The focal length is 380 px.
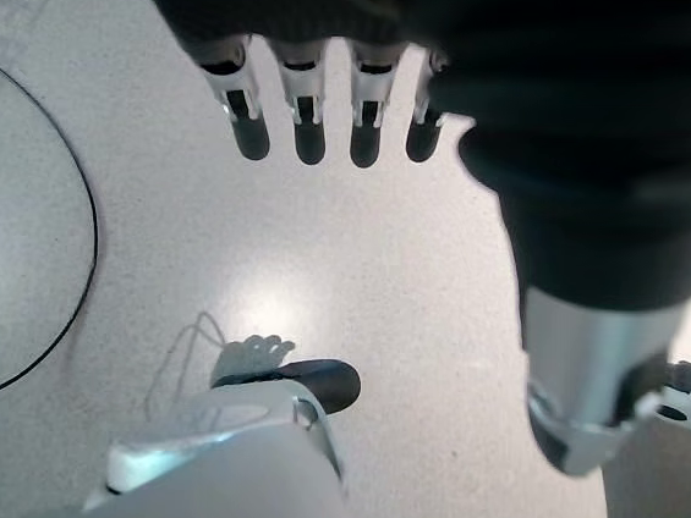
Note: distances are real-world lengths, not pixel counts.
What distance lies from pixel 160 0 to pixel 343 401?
48.6 cm

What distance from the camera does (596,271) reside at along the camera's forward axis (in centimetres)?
6.9

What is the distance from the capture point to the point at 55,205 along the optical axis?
53.7 cm

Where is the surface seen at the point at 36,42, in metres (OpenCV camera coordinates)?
(-0.486, -0.341, 0.620)

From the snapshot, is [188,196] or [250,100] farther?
[188,196]

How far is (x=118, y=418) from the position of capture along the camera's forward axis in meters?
0.46

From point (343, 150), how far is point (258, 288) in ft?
0.92

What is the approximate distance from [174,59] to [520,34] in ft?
2.42

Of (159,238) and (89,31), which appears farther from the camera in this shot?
(89,31)

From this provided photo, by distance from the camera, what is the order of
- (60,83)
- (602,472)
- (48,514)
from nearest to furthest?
(48,514) < (602,472) < (60,83)

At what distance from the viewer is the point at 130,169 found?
0.57 m

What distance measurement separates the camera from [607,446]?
0.09 m

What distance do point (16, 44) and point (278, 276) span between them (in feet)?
1.81

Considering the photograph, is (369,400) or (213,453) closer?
(213,453)

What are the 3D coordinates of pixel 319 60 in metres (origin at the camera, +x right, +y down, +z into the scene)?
(-0.009, -0.073, 0.146)

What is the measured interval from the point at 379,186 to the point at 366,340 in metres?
0.26

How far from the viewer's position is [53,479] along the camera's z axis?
0.43 metres

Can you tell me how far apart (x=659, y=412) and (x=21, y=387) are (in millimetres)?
876

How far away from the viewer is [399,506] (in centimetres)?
47.6

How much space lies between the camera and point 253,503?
0.19 m

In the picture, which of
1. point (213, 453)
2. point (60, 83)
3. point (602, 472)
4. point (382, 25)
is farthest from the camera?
point (60, 83)

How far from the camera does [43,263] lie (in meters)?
0.51

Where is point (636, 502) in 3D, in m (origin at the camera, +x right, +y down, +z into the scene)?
(0.431, 0.362, 0.543)
